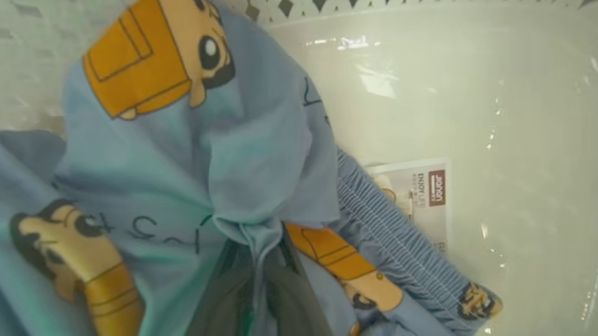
The z-distance from the camera to the spot at pixel column 522, row 172 is 139 millimeters.
The spot at pixel column 519, row 205 is at a depth of 141 millimeters.
Relative to the camera, the spot at pixel column 306, row 42 sits at a depth of 123 millimeters.
A string stretched from the spot at pixel column 306, row 42 to the spot at pixel column 522, row 172 would measure 107 millimeters.
The spot at pixel column 396, row 57 and the spot at pixel column 456, row 285 are 98 millimeters apart.
From the viewpoint of this photo, the spot at pixel column 397, row 121 is 136 millimeters away.
Measured point to point, the spot at pixel column 519, row 205 and the spot at pixel column 397, row 121 are 65 millimeters apart.
In camera coordinates, the spot at pixel column 596, row 322 has a depth of 136 millimeters.
